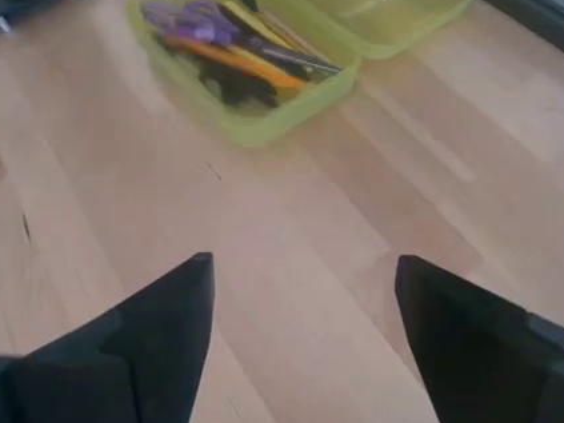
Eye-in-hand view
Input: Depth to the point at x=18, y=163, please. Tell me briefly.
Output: Close to 39.8 cm.
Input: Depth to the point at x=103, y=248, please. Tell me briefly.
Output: Close to 35.2 cm.
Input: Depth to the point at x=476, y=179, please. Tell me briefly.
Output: Close to 35.0 cm.
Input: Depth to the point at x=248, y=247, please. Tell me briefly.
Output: Close to 34.2 cm.
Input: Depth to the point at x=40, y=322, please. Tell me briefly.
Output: Close to 32.9 cm.
